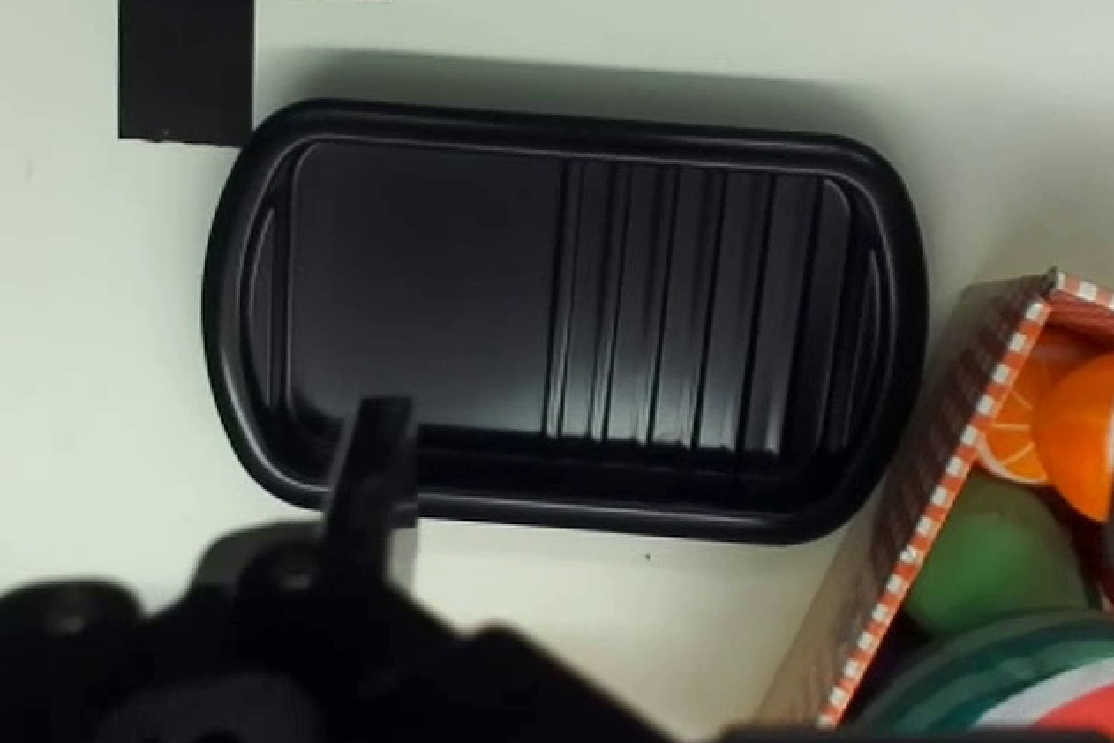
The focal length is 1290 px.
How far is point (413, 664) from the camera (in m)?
0.10
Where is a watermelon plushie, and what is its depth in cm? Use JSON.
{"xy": [1024, 678], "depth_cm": 40.3}
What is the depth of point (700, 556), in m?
0.51
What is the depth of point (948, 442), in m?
0.41
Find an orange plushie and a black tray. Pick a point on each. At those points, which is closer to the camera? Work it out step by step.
Orange plushie: at (1077, 440), depth ~ 40.3 cm
Black tray: at (433, 299), depth ~ 49.4 cm
Depths: 40.3 < 49.4
Closer: orange plushie
